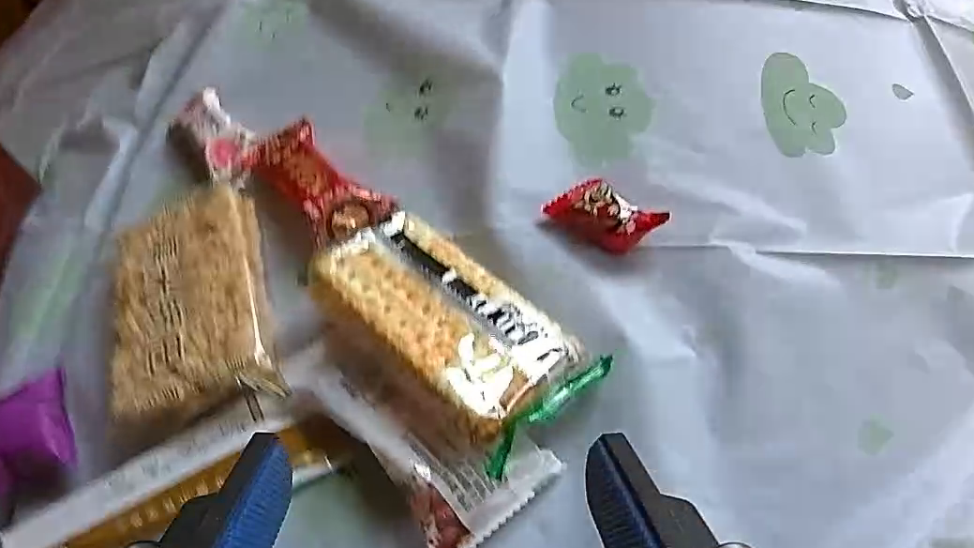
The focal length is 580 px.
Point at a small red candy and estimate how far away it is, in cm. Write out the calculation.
Location: (603, 212)
Endpoints: (589, 245), (616, 191)
Apparent size = √((616 − 589)² + (245 − 191)²) = 60 px
Real size ≈ 2.2 cm
Depth = focal length × real size ÷ apparent size = 580 × 2.2 ÷ 60 = 21.3 cm
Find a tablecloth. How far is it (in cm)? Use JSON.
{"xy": [779, 290], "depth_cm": 18.3}
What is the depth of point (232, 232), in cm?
22.3
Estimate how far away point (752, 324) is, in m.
0.180
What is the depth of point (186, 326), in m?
0.205
